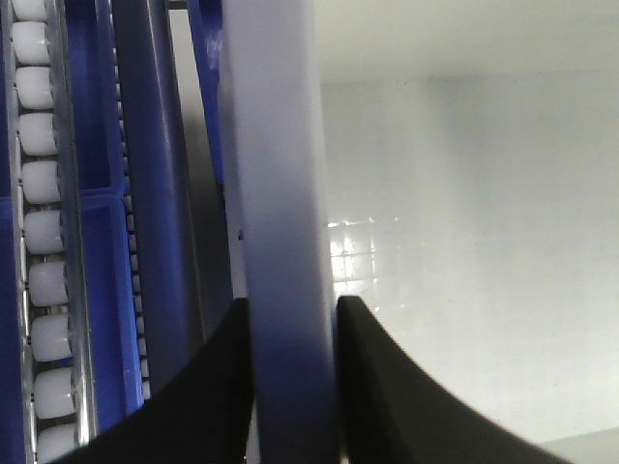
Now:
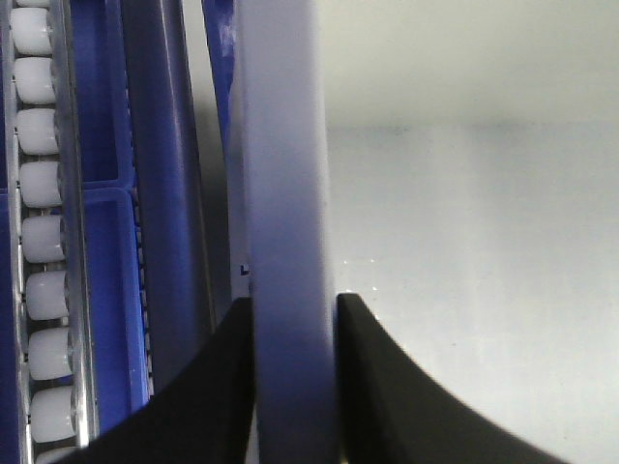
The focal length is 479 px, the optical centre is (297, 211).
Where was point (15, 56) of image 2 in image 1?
[17, 66]
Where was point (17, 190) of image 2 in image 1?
[20, 188]
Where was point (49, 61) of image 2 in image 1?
[48, 70]
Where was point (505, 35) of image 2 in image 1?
[453, 38]
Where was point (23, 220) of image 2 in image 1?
[25, 215]
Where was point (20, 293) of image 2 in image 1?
[23, 282]
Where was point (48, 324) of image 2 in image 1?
[49, 310]
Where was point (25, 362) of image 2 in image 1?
[28, 344]
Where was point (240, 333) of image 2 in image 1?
on the gripper
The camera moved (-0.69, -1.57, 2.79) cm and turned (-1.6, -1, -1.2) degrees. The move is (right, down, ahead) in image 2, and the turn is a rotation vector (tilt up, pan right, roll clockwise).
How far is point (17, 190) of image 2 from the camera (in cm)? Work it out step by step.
In image 1: (20, 188)
Lens distortion: small
With the camera's turn undone = (20, 188) rotated by (1.6, 1, 1.2) degrees = (31, 169)
Shift in y = 169 - 190 = -21 px
Pixels from centre = 169 - 211 = -42 px
Depth = (focal length * move down - pixels from centre * move ahead) / shift = (479 * (-1.57) - (-42) * 2.79) / (-21) = (-752.03 - (-117.18)) / (-21) = -634.85 / (-21) = 30.2 cm
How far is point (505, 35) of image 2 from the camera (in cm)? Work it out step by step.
In image 1: (453, 38)
Lens distortion: small
With the camera's turn undone = (453, 38) rotated by (1.6, 1, 1.2) degrees = (468, 25)
Shift in x = 468 - 505 = -37 px
Pixels from centre = 468 - 297 = 171 px
Depth = (focal length * move right - pixels from centre * move ahead) / shift = (479 * (-0.69) - 171 * 2.79) / (-37) = (-330.51 - 477.09) / (-37) = -807.6 / (-37) = 21.8 cm
